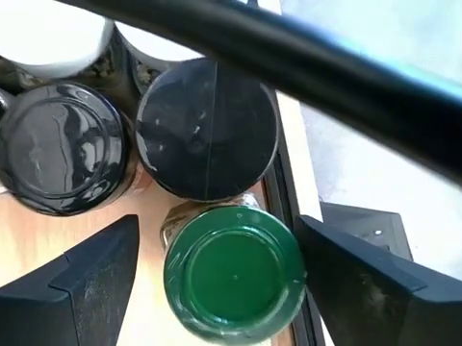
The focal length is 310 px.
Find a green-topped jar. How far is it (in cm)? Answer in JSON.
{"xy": [233, 274], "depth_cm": 9.1}
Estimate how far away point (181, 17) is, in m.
0.050
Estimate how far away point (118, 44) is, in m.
0.109
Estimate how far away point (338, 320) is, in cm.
8.0
